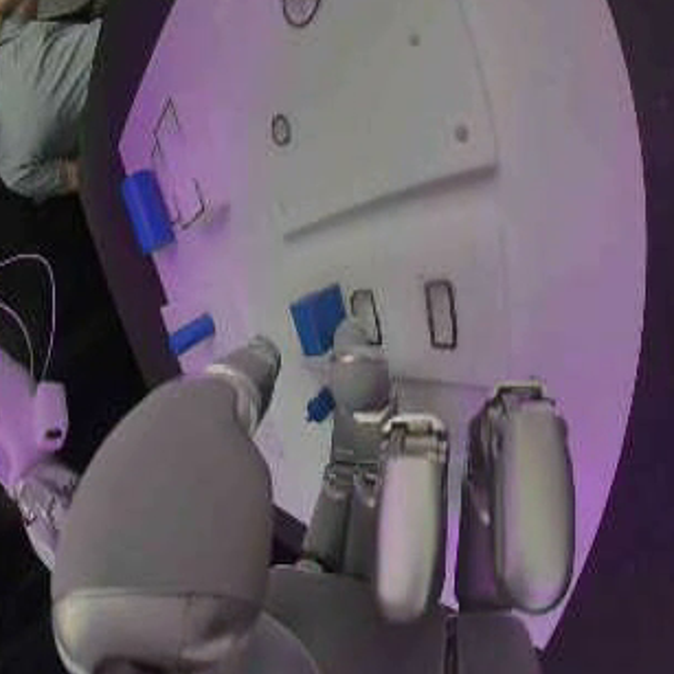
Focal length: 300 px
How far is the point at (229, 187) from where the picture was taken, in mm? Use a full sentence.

The picture puts the point at (229, 187) at a depth of 178 millimeters.

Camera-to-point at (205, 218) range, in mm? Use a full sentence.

The range from the camera to the point at (205, 218) is 190 millimeters.

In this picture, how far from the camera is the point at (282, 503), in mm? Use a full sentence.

From the viewpoint of this photo, the point at (282, 503) is 306 millimeters away.

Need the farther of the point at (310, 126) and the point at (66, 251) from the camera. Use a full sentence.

Out of the point at (310, 126) and the point at (66, 251), the one further from the camera is the point at (66, 251).

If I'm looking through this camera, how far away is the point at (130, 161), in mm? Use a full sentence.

The estimated depth of the point at (130, 161) from the camera is 250 millimeters.

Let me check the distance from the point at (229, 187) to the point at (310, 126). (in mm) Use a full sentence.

Taking depth into account, the point at (229, 187) and the point at (310, 126) are 78 millimeters apart.

